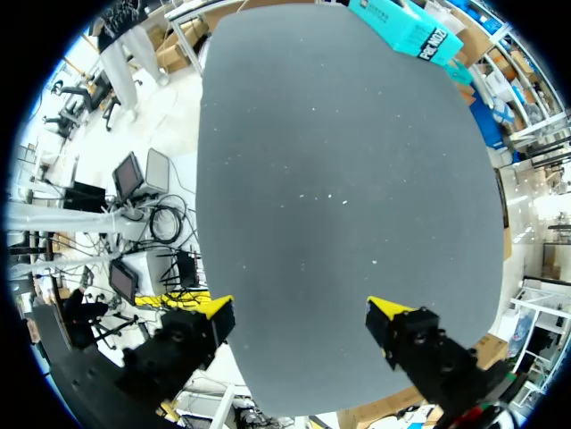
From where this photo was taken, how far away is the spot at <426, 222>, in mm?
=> 260 mm
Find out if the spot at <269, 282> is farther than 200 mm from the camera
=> yep
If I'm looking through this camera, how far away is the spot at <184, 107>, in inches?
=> 38.8 in
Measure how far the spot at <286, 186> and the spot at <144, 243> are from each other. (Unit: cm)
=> 107.0 cm
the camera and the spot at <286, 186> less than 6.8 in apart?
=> nope
